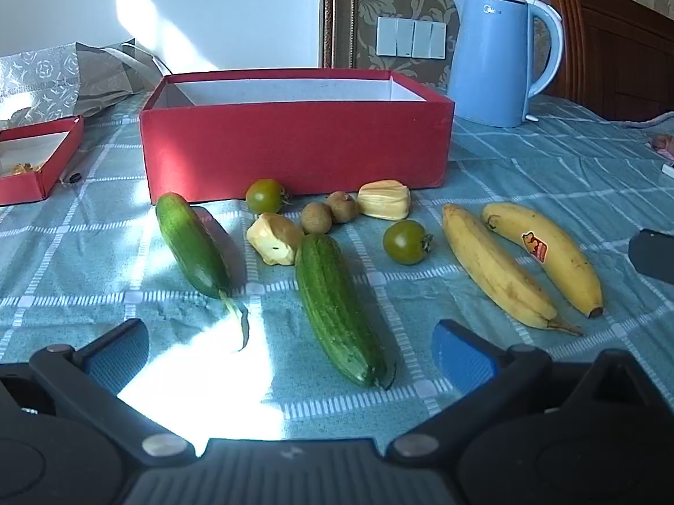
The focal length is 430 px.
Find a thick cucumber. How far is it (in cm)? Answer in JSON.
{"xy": [351, 344], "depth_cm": 22.9}
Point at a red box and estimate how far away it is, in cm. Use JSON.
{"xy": [312, 129], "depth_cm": 39.0}
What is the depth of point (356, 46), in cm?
89.0
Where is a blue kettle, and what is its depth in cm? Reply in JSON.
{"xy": [491, 88], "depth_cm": 64.4}
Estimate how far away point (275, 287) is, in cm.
30.6
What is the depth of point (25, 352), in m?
0.235
